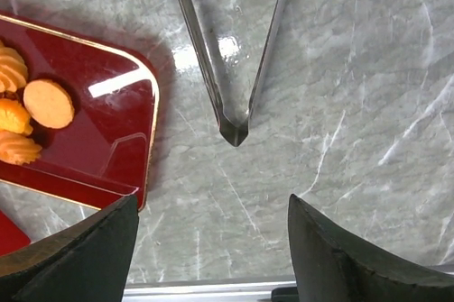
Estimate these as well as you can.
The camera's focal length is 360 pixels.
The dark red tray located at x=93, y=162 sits 20.7 cm from the gripper's fingertips.
